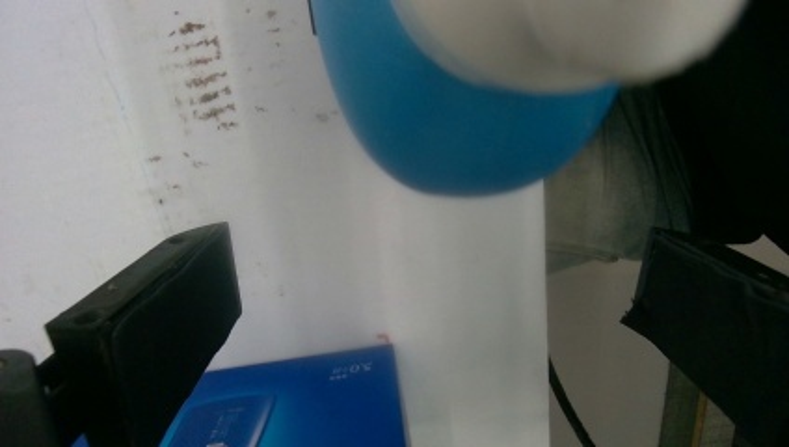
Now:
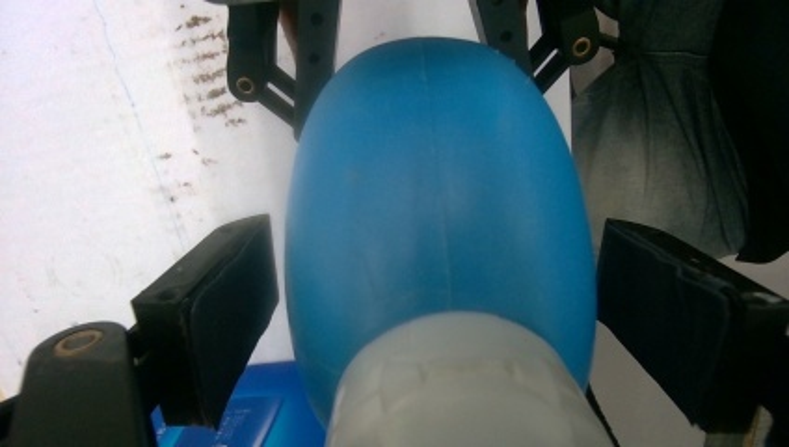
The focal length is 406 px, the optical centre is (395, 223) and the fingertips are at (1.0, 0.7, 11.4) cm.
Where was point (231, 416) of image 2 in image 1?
[224, 415]
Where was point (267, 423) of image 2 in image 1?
[262, 420]
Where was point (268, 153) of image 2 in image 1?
[259, 157]
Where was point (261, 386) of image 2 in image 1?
[251, 385]
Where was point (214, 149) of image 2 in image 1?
[205, 152]
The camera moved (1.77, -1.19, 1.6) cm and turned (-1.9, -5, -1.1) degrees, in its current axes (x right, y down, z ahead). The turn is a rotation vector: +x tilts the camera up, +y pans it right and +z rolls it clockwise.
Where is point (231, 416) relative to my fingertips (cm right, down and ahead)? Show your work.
Match in image 1: (224, 415)
Lens distortion: small
Corrected for the turn = (224, 415) rotated by (1.9, 5, 1.1) degrees = (263, 390)
Shift in x = 263 - 231 = 32 px
Pixels from centre = 263 - 395 = -132 px
Depth = (focal length · move right - pixels from centre · move ahead) / shift = (406 · 1.77 - (-132) · 1.6) / 32 = (718.62 - (-211.2)) / 32 = 929.82 / 32 = 29.1 cm
Right of the camera = (x - centre x) · depth / focal length = (231 - 395) · 29.1 / 406 = -11.8 cm
Down from the camera = (y - centre y) · depth / focal length = (416 - 223) · 29.1 / 406 = 13.8 cm
From the fingertips = (right, down, depth) - fingertips = (-11.8, 13.8, 29.1) - (1.0, 0.7, 11.4) = (-12.8, 13.1, 17.7) cm
Between the fingers? no
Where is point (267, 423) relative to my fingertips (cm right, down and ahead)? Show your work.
Match in image 1: (262, 420)
Lens distortion: small
Corrected for the turn = (262, 420) rotated by (1.9, 5, 1.1) degrees = (298, 397)
Shift in x = 298 - 267 = 31 px
Pixels from centre = 298 - 395 = -97 px
Depth = (focal length · move right - pixels from centre · move ahead) / shift = (406 · 1.77 - (-97) · 1.6) / 31 = (718.62 - (-155.2)) / 31 = 873.82 / 31 = 28.2 cm
Right of the camera ≈ -9.0 cm
Down from the camera ≈ 14.0 cm
From the fingertips = (right, down, depth) - fingertips = (-9.0, 14.0, 28.2) - (1.0, 0.7, 11.4) = (-10.0, 13.3, 16.8) cm
Between the fingers? no
